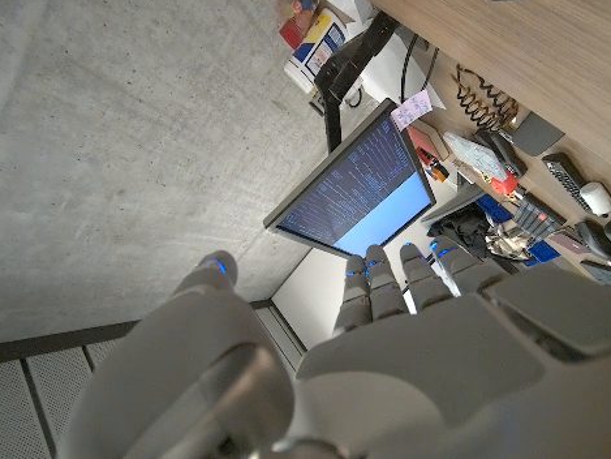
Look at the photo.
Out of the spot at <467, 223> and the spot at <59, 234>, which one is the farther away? Comparing how far the spot at <467, 223> and the spot at <59, 234> are from the camera, the farther is the spot at <467, 223>.
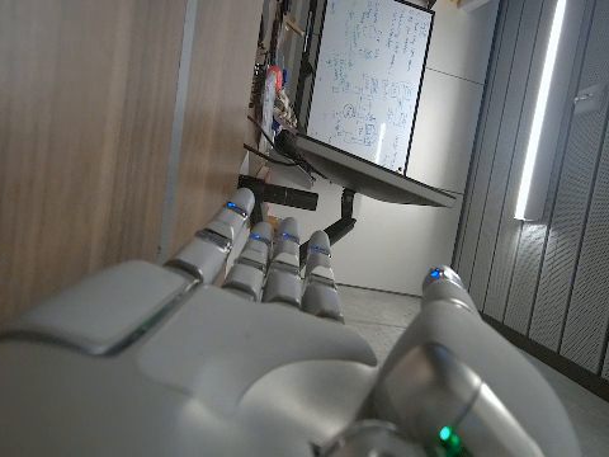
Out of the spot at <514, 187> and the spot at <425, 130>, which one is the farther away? Comparing how far the spot at <514, 187> and the spot at <425, 130> are from the camera, the farther is the spot at <425, 130>.
